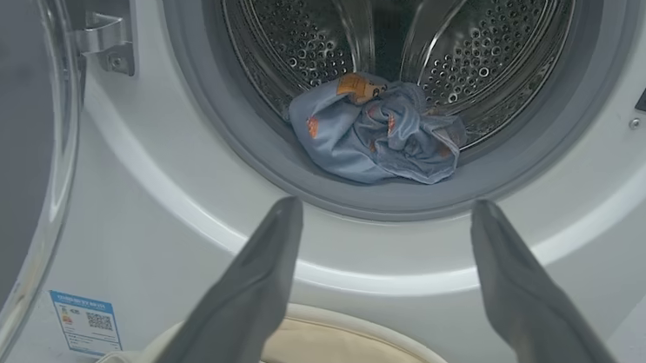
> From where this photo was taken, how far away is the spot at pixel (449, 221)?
~364 millimetres
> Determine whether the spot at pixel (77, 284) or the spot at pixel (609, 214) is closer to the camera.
The spot at pixel (609, 214)
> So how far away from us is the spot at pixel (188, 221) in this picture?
~379 millimetres
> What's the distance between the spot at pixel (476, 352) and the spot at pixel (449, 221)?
~185 millimetres
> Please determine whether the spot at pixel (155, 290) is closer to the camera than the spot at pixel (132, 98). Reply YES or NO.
NO
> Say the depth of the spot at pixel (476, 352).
~452 millimetres
